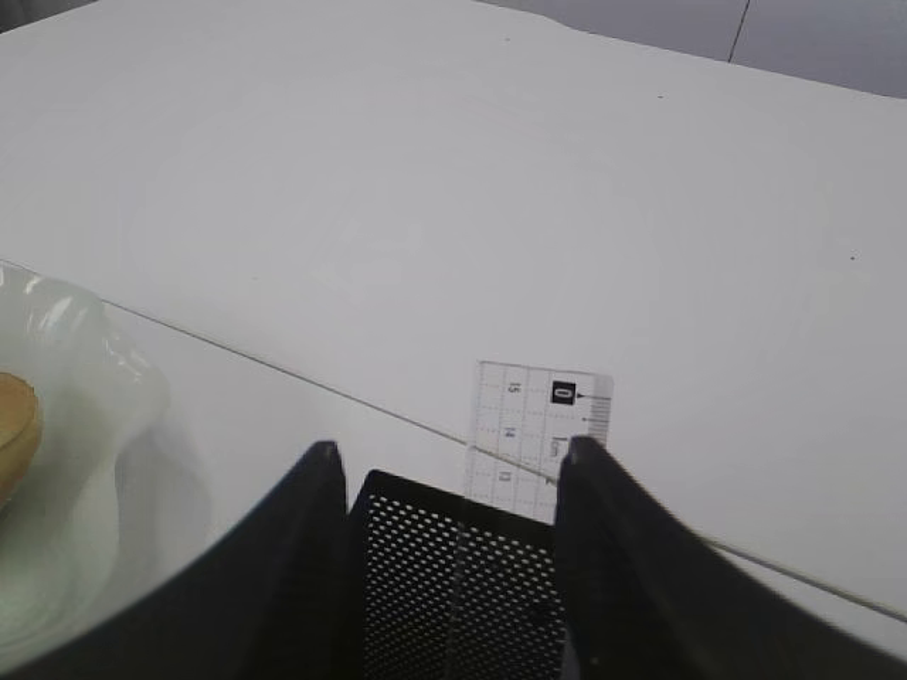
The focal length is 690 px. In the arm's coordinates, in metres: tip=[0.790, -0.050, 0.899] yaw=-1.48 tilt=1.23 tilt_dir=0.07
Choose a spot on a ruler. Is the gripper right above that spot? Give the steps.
Ruler: pixel (520, 439)
Spot straight below the gripper: (425, 621)
Gap right in the image ≈ 0.018 m
Gap up in the image ≈ 0.019 m
Image right, in the arm's axes = (cos(yaw), sin(yaw)) = (cos(-1.48), sin(-1.48)) = (0.091, -0.996)
Image up, in the arm's axes = (-sin(yaw), cos(yaw)) = (0.996, 0.091)
Move = gap right × image right + gap up × image up = 0.018 × (0.091, -0.996) + 0.019 × (0.996, 0.091) = (0.021, -0.016) m
Goal = tip + move = (0.790, -0.050) + (0.021, -0.016) = (0.811, -0.066) m
Length of the move = √(0.021² + (-0.016)²) = 0.026 m
Lined up (within 0.02 m)? 0.026 ≥ 0.02, so no
